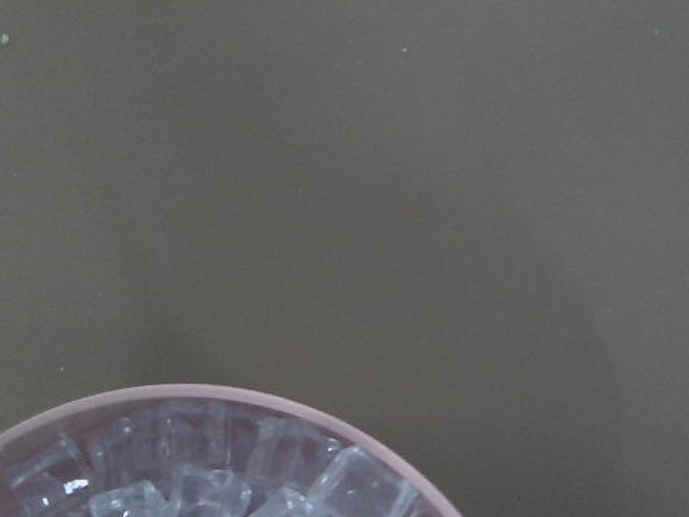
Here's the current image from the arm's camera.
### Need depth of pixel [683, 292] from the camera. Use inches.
11.2

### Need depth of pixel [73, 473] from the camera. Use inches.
8.4

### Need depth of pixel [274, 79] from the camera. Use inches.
11.7

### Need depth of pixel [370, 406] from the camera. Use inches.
11.0

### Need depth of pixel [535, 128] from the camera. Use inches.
11.5

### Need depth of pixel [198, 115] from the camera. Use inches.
11.6

